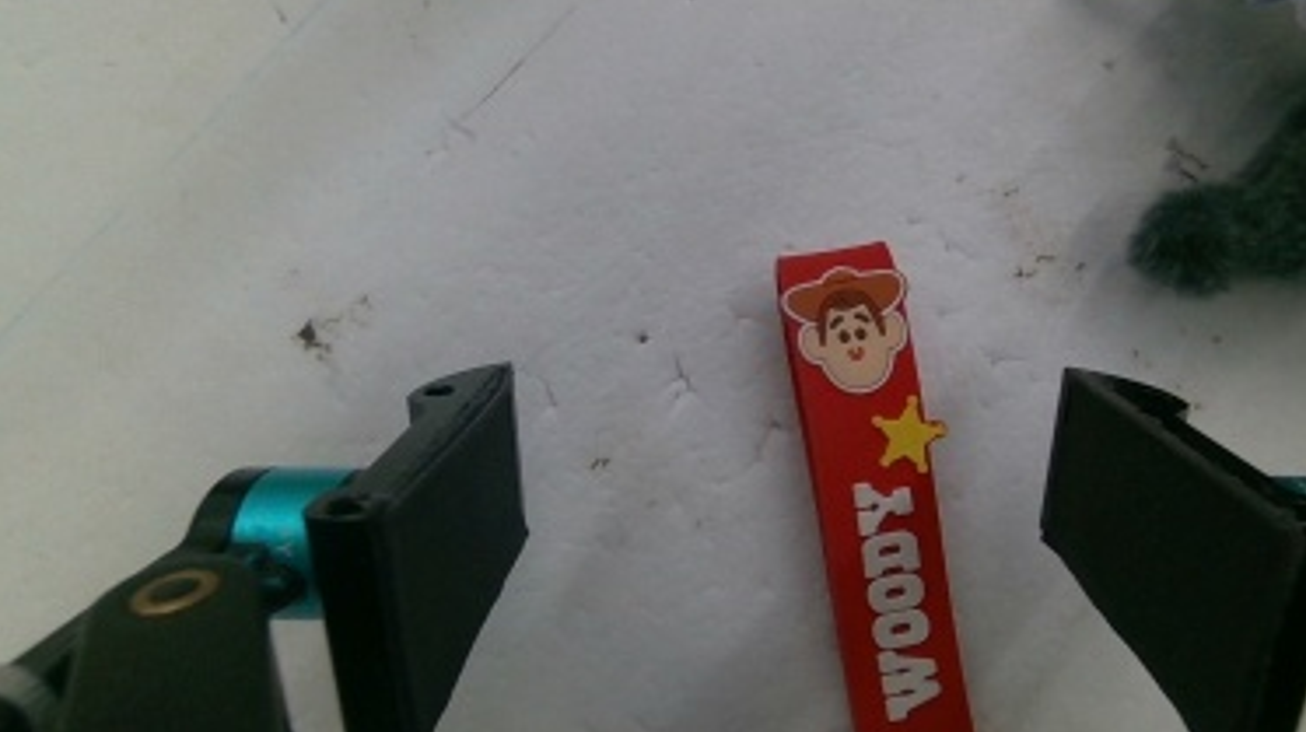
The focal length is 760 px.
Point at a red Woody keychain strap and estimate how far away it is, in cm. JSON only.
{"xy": [842, 288], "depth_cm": 10.8}
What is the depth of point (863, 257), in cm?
10.9
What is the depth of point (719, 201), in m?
0.125
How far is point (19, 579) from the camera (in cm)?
11.2
